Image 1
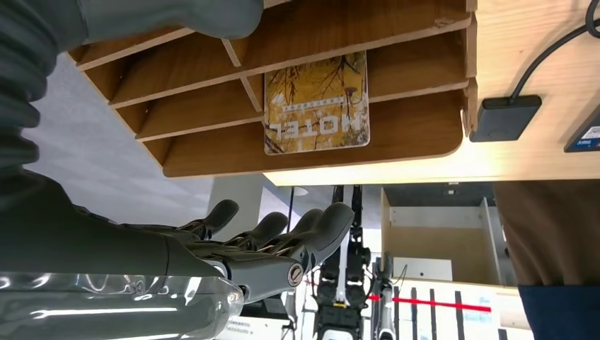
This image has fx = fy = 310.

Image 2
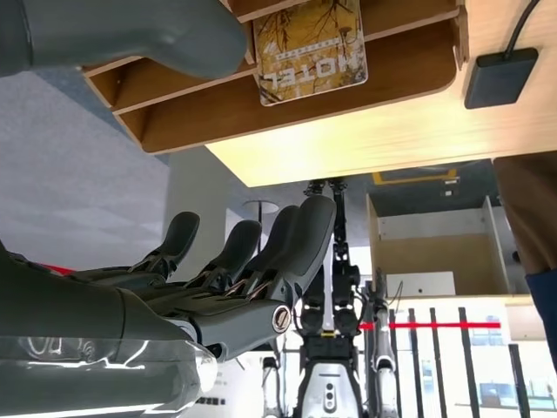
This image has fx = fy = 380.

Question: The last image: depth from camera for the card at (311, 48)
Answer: Approximately 173 millimetres.

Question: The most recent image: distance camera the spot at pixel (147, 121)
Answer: Approximately 241 millimetres.

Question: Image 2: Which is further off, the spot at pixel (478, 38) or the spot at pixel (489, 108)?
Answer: The spot at pixel (489, 108).

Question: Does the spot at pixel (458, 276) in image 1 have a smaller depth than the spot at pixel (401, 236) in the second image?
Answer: Yep.

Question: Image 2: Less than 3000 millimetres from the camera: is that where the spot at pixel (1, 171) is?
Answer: Yep.

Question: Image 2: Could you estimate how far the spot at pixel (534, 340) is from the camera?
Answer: Approximately 2025 millimetres.

